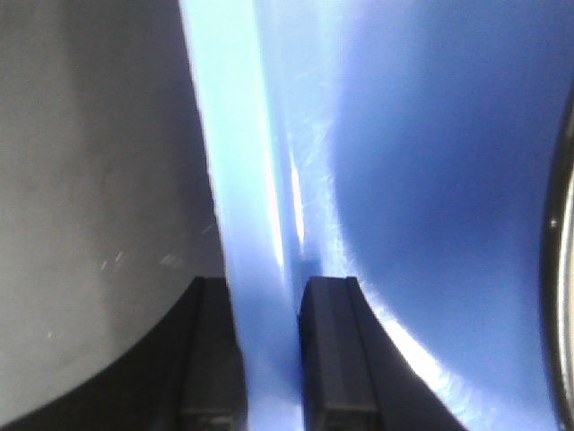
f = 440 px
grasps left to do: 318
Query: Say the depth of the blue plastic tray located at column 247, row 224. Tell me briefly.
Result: It's roughly 9.7 centimetres from the lens.
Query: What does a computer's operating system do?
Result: Manages its hardware and programs
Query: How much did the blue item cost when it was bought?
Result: I can't tell its price from a photo.
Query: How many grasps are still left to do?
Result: 318 grasps
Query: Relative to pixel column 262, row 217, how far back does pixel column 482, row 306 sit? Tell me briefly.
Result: I'd say 4.5 centimetres.
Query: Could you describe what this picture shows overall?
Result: It's a blurry close-up with two black gripper fingers at the bottom, on either side of a pale blue strip. A broad blue surface fills much of the right side, and a dark, speckled surface is on the left. Part of a dark rim shows at the right edge.
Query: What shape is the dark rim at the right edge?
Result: The part in view is a curved band, like a section of a ring.
